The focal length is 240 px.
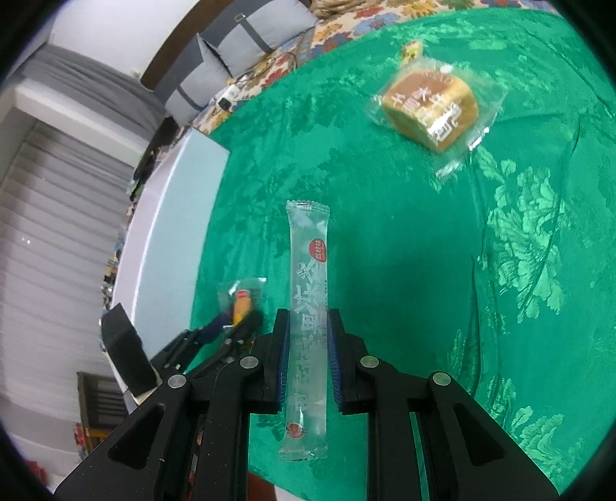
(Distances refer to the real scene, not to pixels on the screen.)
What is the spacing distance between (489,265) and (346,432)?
6.51 inches

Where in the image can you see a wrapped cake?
[431, 110]

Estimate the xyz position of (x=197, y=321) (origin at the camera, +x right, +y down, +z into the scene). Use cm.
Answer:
(-16.3, 10.0, 32.5)

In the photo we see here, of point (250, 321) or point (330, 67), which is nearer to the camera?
point (250, 321)

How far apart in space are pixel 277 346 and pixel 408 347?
10.8 centimetres

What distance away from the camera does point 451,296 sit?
0.141 m

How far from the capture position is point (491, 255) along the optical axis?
0.129 m

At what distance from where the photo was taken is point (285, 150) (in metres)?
0.317

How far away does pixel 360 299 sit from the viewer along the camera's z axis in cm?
18.4

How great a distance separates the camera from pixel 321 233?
0.414ft

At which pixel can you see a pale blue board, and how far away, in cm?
(173, 231), 33.8 cm

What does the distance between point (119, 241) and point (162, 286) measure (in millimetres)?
1355

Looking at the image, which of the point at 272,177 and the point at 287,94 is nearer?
the point at 272,177

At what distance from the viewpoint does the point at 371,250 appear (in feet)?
0.627

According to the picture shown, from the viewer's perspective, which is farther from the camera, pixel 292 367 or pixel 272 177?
pixel 272 177

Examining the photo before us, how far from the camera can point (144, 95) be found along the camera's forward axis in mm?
1217

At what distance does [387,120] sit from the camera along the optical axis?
219mm

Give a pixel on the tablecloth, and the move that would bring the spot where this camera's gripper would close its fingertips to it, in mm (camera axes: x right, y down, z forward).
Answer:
(404, 251), offset (76, -40, 44)

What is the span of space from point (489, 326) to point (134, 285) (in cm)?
69.4

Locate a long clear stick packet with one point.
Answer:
[308, 308]

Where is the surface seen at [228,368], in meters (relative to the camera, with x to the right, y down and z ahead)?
(-0.027, 0.039, 0.073)
